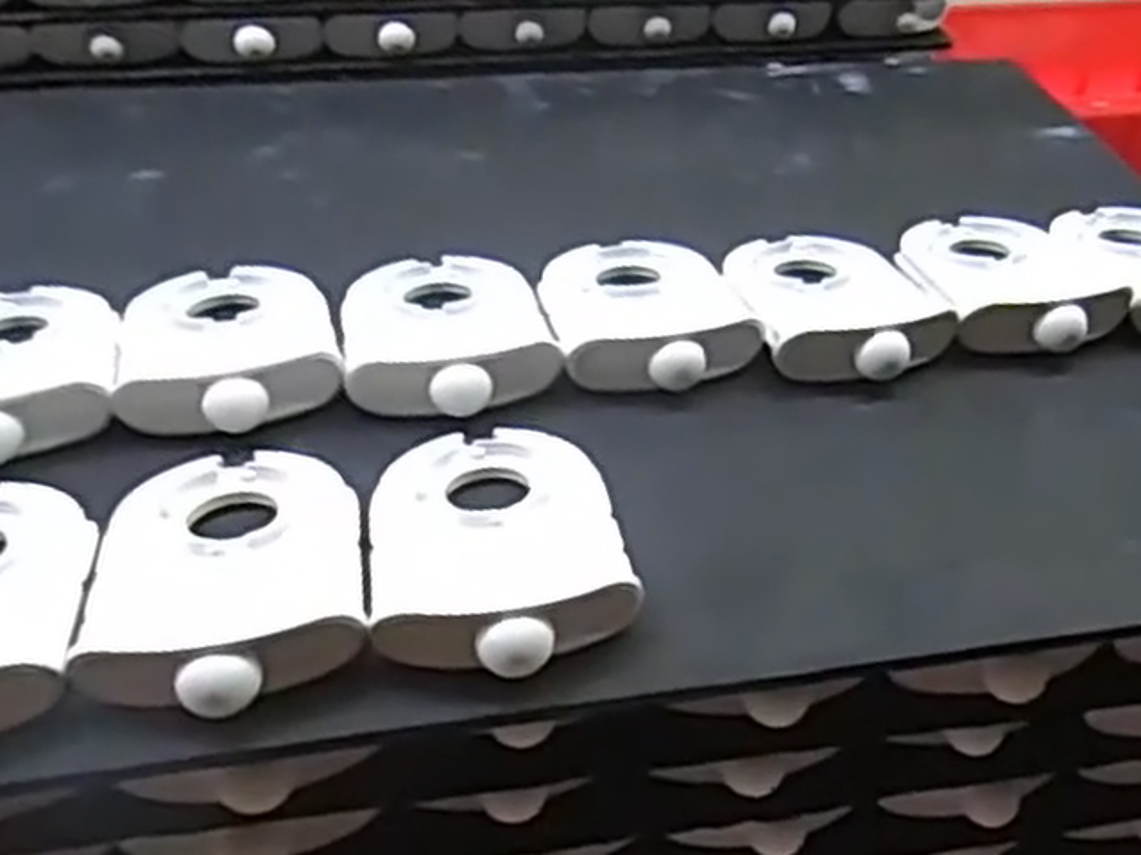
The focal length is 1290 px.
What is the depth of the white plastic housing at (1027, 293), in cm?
42.7
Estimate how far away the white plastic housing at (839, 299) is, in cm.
41.2
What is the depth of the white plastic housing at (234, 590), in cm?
29.7
